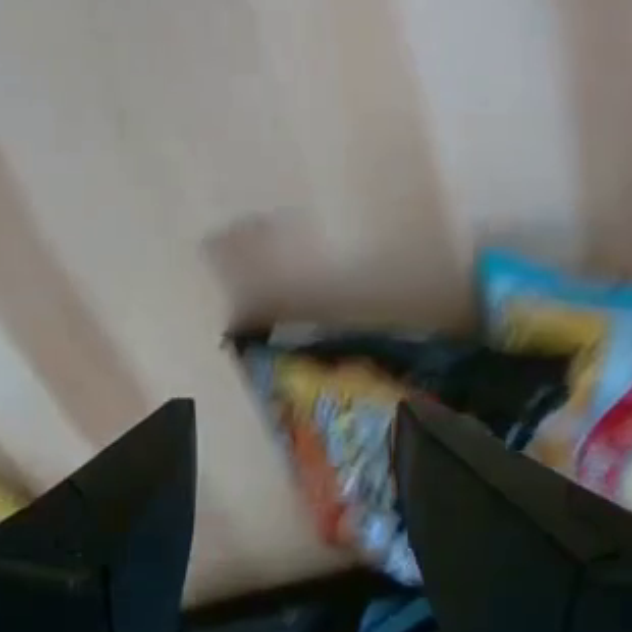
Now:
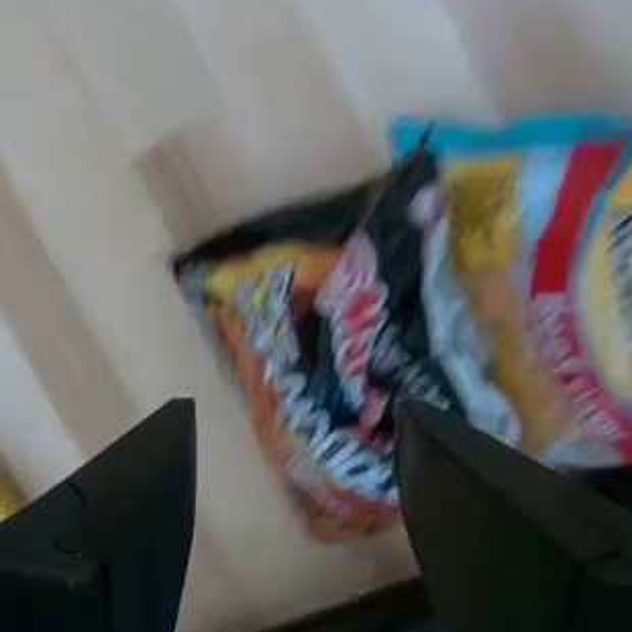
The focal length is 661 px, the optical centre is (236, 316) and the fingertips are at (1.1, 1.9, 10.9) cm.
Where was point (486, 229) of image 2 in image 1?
[561, 375]
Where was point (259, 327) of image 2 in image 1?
[341, 448]
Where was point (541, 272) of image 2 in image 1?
[603, 427]
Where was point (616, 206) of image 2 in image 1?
out of view
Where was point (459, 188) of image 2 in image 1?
[542, 325]
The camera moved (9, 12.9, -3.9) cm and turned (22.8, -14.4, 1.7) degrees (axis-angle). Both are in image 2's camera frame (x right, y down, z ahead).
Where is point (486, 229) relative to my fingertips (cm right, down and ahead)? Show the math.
Match in image 1: (561, 375)
Lens distortion: small
Without the rotation = (561, 375) rotated by (-22.8, 14.4, -1.7) degrees = (881, 694)
Shift in y = 694 - 229 = 465 px
Pixels from centre = 694 - 316 = 378 px
Depth = (focal length · move down - pixels from centre · move ahead) / shift = (661 · 12.9 - 378 · (-3.9)) / 465 = (8526.9 - (-1474.2)) / 465 = 10001.1 / 465 = 21.5 cm
Right of the camera = (x - centre x) · depth / focal length = (486 - 236) · 21.5 / 661 = 8.1 cm
Down from the camera = (y - centre y) · depth / focal length = (229 - 316) · 21.5 / 661 = -2.8 cm
Offset = (right, down, depth) - fingertips = (8.1, -2.8, 21.5) - (1.1, 1.9, 10.9) = (7.0, -4.7, 10.6) cm
Would closing now pinch that exact spot? no
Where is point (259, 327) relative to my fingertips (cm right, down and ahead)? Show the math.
Match in image 1: (341, 448)
Lens distortion: small
Without the rotation = (341, 448) rotated by (-22.8, 14.4, -1.7) degrees = (575, 785)
Shift in y = 785 - 327 = 458 px
Pixels from centre = 785 - 316 = 469 px
Depth = (focal length · move down - pixels from centre · move ahead) / shift = (661 · 12.9 - 469 · (-3.9)) / 458 = (8526.9 - (-1829.1)) / 458 = 10356 / 458 = 22.6 cm
Right of the camera = (x - centre x) · depth / focal length = (259 - 236) · 22.6 / 661 = 0.8 cm
Down from the camera = (y - centre y) · depth / focal length = (327 - 316) · 22.6 / 661 = 0.4 cm
Offset = (right, down, depth) - fingertips = (0.8, 0.4, 22.6) - (1.1, 1.9, 10.9) = (-0.3, -1.5, 11.7) cm
Would closing now pinch that exact spot? no
